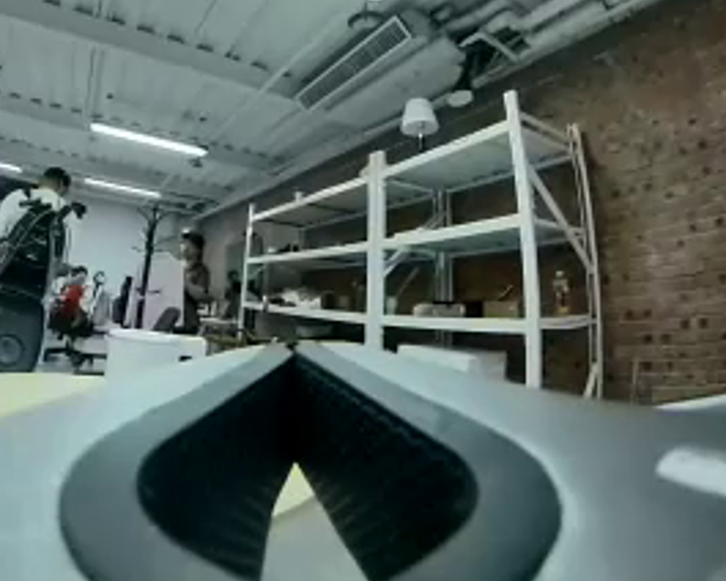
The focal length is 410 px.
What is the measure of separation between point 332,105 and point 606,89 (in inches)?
76.12

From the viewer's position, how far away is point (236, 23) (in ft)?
7.595

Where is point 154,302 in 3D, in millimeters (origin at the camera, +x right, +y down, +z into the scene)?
(-1639, 170, 3124)

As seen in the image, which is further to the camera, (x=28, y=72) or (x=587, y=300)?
(x=28, y=72)

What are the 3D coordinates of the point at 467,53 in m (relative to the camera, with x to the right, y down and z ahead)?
(0.681, -1.364, 2.212)

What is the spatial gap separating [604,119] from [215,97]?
124.83 inches

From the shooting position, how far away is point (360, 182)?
2628mm

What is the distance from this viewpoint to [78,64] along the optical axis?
2.670m

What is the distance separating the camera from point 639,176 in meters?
1.918

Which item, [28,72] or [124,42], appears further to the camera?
[28,72]

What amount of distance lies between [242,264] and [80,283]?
75.45 inches

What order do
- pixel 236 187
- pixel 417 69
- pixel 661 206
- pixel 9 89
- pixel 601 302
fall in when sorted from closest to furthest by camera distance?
pixel 661 206
pixel 601 302
pixel 417 69
pixel 9 89
pixel 236 187

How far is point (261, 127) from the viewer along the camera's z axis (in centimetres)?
410.2

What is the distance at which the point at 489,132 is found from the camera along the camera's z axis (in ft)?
6.082

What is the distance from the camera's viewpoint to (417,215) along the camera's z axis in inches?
119.80

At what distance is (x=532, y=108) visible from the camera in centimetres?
232.6

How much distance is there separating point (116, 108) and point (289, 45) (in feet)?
7.461

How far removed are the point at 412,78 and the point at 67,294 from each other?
4.268m

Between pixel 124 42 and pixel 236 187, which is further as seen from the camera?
pixel 236 187

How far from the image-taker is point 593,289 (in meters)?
2.099

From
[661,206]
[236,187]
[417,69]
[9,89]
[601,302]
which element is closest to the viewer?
[661,206]

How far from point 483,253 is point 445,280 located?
31.1cm

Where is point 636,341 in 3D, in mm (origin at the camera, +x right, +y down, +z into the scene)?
(1327, 309, 1988)
